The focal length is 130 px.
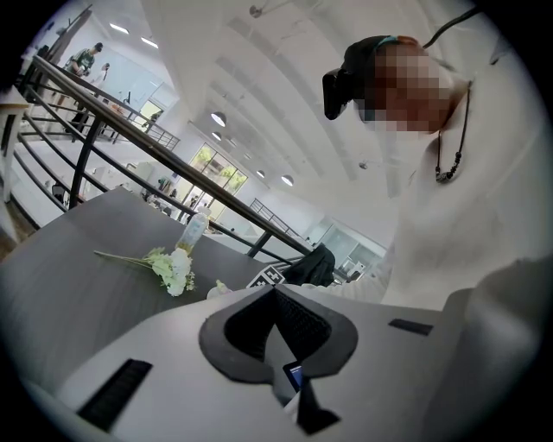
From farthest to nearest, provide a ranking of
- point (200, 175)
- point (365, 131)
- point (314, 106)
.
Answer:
point (314, 106) → point (365, 131) → point (200, 175)

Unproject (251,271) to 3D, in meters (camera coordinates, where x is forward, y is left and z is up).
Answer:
(0.749, 0.138, -0.306)

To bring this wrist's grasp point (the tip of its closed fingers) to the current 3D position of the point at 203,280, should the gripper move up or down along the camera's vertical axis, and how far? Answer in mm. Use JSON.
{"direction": "down", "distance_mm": 175}

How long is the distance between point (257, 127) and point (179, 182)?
479.1 centimetres

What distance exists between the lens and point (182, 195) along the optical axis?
19.938ft

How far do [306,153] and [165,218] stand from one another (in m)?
4.974

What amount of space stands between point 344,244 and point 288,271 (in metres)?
4.709

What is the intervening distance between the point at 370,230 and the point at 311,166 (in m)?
3.251

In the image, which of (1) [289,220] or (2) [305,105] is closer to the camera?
(2) [305,105]

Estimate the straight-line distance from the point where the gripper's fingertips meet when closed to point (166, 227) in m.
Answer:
0.652

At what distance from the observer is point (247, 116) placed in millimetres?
4132

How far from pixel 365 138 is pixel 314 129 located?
4.852 ft

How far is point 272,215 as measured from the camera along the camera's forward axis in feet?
21.066

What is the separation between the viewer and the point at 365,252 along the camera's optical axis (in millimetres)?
4173

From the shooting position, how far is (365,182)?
11.704 ft

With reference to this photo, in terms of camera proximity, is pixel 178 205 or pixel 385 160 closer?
pixel 178 205

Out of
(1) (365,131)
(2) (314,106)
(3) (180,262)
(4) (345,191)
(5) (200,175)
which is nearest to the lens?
(3) (180,262)

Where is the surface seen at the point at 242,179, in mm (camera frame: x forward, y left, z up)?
(7296, 1839, 2381)

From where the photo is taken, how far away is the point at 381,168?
2616 mm

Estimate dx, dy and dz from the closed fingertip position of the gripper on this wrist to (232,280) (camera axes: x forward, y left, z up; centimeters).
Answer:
(45.2, 20.3, -22.3)

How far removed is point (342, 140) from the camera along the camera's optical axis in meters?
2.961

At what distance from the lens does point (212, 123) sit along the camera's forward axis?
490.6 centimetres

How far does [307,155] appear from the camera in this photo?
4.583 meters

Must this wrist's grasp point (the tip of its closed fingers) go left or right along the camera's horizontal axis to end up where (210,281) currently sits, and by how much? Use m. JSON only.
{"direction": "left", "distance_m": 0.258}

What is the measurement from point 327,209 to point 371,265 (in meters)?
2.592

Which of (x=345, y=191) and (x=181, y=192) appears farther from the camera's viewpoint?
(x=181, y=192)

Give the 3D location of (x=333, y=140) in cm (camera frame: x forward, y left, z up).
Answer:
(307.6, -164.7, 222.1)
